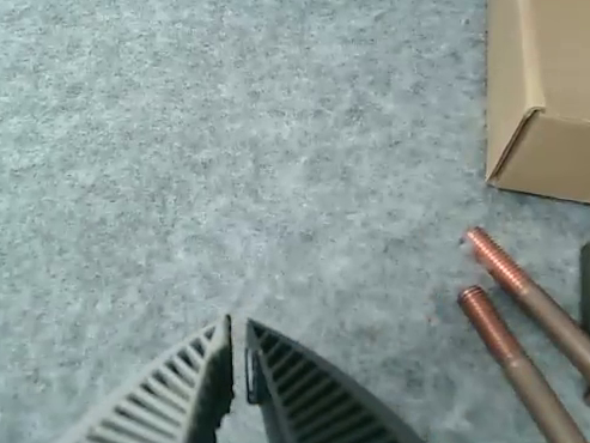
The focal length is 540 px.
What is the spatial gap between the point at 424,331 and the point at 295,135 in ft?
0.270

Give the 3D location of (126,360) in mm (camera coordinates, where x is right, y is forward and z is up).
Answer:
(-51, 163, -42)

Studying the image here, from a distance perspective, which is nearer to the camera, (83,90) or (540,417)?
(540,417)

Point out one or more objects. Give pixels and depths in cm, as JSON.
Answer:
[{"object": "desk", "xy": [148, 133], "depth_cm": 19.9}]

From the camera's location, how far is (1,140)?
0.200 meters

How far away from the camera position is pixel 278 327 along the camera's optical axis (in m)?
0.165

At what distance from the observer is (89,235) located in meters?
0.182

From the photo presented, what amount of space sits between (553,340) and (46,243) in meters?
0.163

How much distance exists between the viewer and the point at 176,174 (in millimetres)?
191

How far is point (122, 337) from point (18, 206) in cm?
6.3

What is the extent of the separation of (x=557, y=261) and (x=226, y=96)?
0.421ft

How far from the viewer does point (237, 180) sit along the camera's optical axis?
18.9 cm

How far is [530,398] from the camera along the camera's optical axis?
0.495ft

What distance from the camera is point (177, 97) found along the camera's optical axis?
0.676ft

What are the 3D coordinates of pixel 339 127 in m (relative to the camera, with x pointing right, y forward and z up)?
(0.016, 0.197, 0.034)

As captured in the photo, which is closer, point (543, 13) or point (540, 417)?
point (540, 417)

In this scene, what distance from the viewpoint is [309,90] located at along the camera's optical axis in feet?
0.672
